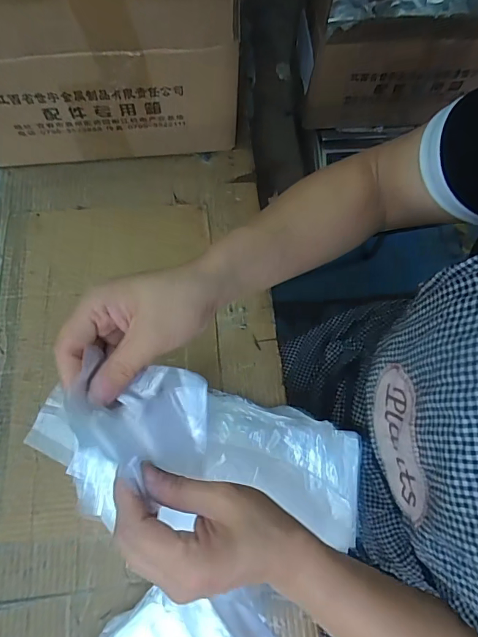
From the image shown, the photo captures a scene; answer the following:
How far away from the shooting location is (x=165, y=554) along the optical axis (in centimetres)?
24.7

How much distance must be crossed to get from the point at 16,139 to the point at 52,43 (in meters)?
0.14

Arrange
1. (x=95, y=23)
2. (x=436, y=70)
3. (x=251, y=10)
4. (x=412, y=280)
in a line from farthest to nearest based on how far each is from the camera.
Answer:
1. (x=412, y=280)
2. (x=251, y=10)
3. (x=436, y=70)
4. (x=95, y=23)

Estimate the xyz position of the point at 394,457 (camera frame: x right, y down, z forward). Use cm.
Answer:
(12.8, 11.2, 34.6)

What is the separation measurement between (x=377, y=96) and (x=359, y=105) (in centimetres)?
2.8

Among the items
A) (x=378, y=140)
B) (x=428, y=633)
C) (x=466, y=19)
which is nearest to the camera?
(x=428, y=633)

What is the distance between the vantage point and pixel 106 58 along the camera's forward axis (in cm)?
42.0

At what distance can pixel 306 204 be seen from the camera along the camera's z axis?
0.36 m

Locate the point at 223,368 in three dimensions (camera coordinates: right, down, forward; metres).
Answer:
(-0.017, 0.052, 0.471)

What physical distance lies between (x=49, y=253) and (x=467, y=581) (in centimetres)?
50.3

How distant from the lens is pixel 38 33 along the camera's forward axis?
1.282 ft

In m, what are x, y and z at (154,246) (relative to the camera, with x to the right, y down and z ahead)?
(-0.105, -0.093, 0.525)

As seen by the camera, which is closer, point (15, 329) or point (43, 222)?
point (15, 329)

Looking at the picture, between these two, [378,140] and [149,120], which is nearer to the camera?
[149,120]

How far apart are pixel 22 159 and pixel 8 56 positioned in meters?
0.14

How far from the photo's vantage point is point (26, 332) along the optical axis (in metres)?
0.48

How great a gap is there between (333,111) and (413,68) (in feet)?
0.39

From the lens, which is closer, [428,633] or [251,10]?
[428,633]

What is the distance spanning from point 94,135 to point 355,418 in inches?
17.69

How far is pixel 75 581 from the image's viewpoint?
1.317 ft

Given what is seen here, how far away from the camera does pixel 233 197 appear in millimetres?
547

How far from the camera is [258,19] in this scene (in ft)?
2.73

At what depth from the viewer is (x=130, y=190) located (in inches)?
21.21
